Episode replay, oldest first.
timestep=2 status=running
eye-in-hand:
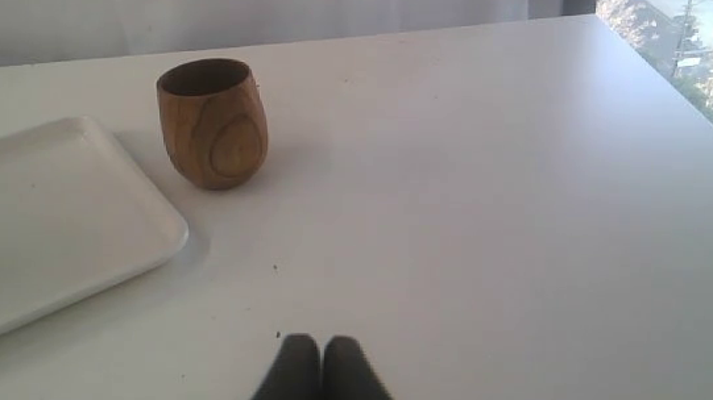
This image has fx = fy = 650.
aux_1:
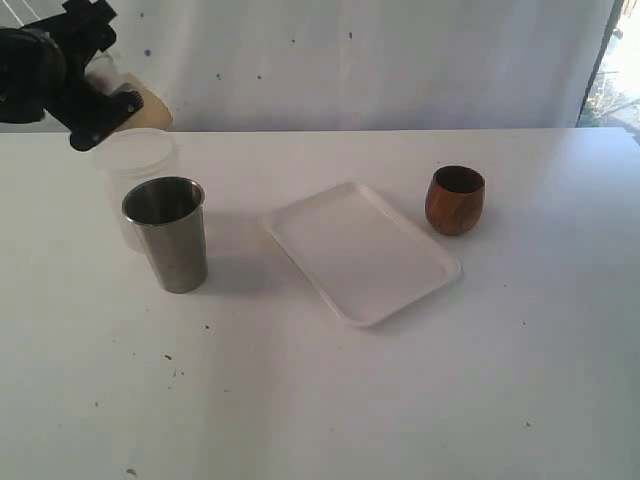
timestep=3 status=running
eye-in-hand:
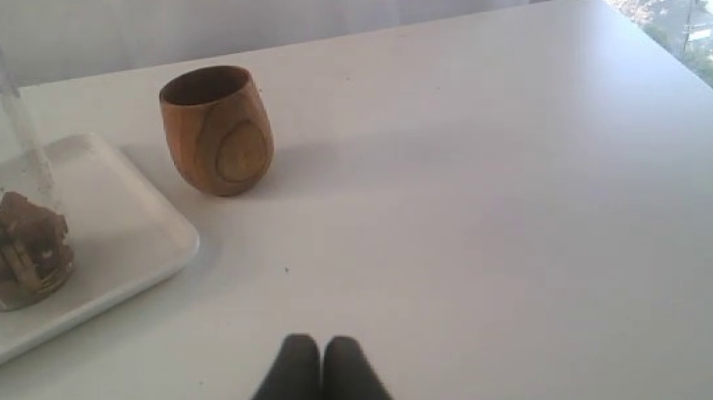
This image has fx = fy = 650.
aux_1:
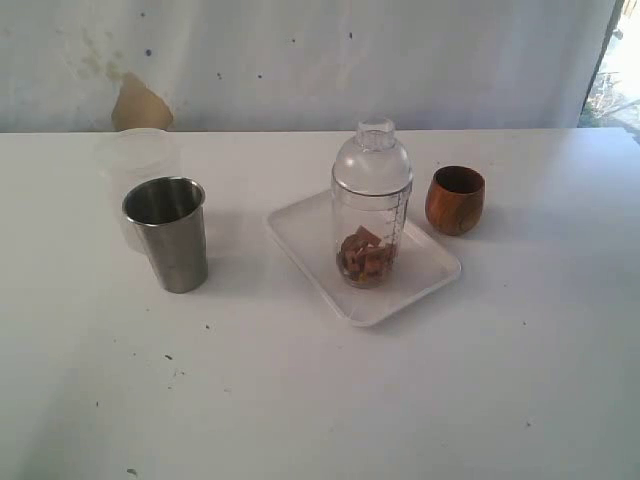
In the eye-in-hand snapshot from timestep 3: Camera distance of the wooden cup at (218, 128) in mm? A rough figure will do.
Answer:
470 millimetres.
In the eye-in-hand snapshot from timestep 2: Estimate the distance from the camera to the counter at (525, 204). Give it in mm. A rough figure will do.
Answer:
442 millimetres.
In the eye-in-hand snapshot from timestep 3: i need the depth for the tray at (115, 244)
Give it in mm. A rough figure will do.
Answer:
469 millimetres.
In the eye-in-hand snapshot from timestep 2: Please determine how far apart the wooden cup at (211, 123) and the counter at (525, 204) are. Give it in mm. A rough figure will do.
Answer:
226 millimetres.
